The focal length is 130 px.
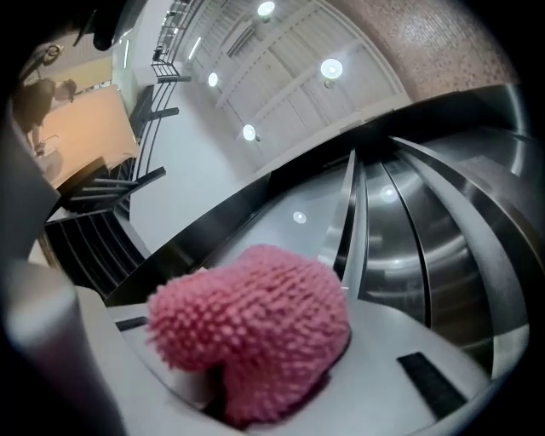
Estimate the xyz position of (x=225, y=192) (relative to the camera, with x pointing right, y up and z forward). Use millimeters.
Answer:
(-1592, 838, 4165)

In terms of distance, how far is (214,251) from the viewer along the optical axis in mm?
743

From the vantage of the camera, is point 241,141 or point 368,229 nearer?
point 368,229

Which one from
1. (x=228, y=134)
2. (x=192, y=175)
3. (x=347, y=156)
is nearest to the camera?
(x=347, y=156)

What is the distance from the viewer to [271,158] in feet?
15.025

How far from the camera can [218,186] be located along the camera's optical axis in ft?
13.116

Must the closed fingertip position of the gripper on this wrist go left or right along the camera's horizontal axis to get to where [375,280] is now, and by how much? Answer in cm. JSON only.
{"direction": "right", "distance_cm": 15.8}

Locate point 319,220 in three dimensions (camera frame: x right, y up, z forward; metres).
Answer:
(0.157, -0.014, 0.407)

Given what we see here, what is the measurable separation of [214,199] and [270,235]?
3809 millimetres

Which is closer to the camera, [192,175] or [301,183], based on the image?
[301,183]

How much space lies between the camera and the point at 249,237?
0.633 metres

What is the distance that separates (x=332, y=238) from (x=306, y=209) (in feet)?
1.255

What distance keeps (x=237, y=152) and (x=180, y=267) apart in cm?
500.7

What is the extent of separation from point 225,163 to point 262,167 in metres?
1.467

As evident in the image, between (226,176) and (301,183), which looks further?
(226,176)

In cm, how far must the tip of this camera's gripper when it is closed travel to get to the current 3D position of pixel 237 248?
52.3

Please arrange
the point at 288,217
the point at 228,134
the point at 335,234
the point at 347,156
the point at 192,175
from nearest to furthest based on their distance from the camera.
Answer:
the point at 335,234
the point at 288,217
the point at 347,156
the point at 192,175
the point at 228,134

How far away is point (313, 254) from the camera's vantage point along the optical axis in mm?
294

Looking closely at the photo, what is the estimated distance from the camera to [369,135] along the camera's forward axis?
26.15 inches

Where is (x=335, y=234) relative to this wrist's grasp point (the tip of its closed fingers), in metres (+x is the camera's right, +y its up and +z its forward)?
(0.095, 0.028, 0.061)

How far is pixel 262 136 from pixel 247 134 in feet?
2.280

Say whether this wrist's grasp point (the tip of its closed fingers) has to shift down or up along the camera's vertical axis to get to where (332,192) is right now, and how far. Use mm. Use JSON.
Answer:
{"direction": "up", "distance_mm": 165}

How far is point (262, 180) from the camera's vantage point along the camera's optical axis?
47.03 inches

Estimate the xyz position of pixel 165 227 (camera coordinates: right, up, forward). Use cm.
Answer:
(-272.8, -28.6, 272.5)

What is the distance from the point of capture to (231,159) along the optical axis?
4.443 metres

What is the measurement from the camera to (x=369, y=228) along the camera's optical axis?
0.233 metres

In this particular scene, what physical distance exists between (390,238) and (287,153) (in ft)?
14.256
